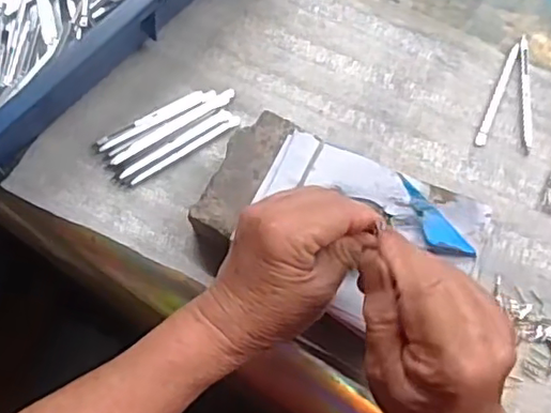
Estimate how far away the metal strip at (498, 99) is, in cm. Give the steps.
Endpoints: (517, 42), (478, 147)
Physical size ≈ 8.1 cm
Size in the image = √((517 - 478)² + (147 - 42)²) = 112 px
Focal length ≈ 630 px
Depth = focal length · physical size / size in the image = 630 · 8.1 / 112 = 45.6 cm
